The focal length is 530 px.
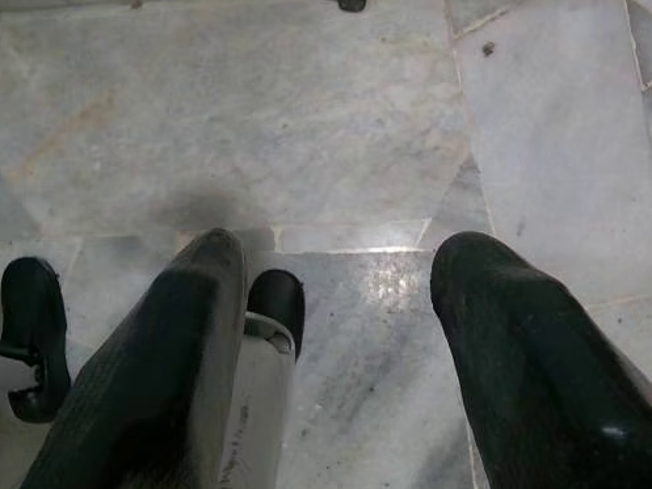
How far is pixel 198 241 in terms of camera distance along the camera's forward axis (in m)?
0.086

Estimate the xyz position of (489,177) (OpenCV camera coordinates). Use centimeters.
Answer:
(19.3, -8.0, 64.5)

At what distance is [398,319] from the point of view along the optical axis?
0.628 metres

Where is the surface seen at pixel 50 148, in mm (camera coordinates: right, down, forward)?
(-339, -117, 635)

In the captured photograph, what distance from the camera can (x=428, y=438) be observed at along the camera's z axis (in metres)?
0.626

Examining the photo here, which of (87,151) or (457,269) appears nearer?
(457,269)

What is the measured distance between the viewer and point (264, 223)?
0.641 metres

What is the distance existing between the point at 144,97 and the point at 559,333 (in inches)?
25.72

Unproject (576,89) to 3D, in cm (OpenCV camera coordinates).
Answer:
(29.8, -18.5, 64.9)

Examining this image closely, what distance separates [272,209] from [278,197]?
0.016m

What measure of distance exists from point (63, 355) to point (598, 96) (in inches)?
27.87

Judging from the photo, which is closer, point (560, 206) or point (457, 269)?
point (457, 269)

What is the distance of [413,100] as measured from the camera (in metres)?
0.646

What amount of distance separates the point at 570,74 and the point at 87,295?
0.636 m

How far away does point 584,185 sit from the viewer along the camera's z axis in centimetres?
64.8

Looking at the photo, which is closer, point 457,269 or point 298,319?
point 457,269

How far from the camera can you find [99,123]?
637 mm

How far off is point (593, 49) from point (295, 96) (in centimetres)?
36.0

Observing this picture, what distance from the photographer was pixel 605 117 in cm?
65.0

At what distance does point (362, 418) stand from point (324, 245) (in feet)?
0.669

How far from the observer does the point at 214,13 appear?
63.8cm
